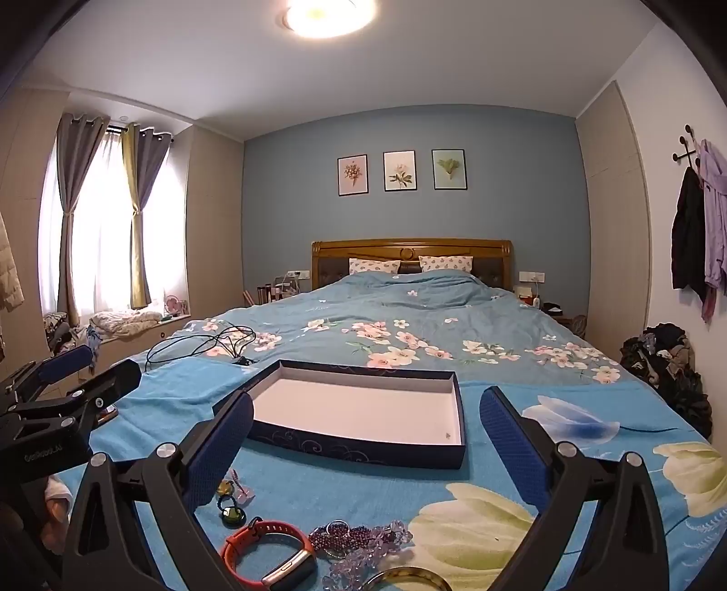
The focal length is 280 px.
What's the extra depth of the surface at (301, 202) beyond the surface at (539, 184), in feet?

2.2

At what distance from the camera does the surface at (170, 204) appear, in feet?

6.9

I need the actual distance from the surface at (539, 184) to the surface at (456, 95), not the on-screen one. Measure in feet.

3.6

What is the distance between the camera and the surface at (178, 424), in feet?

1.0

